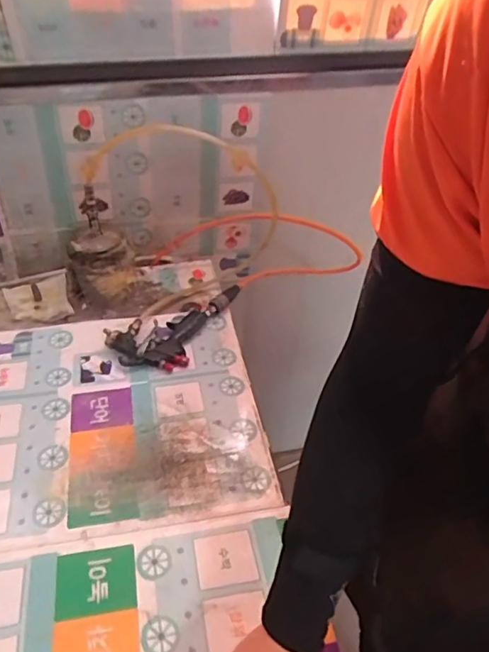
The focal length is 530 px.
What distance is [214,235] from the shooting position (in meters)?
0.97

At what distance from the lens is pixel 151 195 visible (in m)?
0.88

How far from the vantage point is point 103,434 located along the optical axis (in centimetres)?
70.9

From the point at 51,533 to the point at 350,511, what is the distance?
0.36 metres

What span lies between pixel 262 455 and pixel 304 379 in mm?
734

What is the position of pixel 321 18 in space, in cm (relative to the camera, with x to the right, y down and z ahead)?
(11.1, -44.5, 77.0)

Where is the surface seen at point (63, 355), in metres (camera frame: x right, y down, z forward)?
(-0.274, 0.045, 0.792)

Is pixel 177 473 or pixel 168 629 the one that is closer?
pixel 168 629

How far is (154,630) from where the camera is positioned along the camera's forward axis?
1.773 feet

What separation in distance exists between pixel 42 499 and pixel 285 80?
666 mm

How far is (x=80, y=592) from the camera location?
0.56 meters

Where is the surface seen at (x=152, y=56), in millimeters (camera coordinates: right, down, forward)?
(-124, -364, 713)

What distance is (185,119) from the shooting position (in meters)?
0.82

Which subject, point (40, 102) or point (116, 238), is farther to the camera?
point (116, 238)

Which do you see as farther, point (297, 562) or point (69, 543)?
point (69, 543)

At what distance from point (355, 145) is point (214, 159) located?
313 millimetres

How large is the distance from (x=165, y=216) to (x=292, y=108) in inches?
10.90

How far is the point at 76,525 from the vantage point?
0.61 meters

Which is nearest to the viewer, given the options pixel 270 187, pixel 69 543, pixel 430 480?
pixel 430 480

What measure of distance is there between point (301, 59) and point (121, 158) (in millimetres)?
303

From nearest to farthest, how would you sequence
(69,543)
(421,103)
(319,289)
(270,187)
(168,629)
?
(421,103), (168,629), (69,543), (270,187), (319,289)

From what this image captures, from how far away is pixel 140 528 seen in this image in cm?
61.8

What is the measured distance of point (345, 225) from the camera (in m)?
1.12
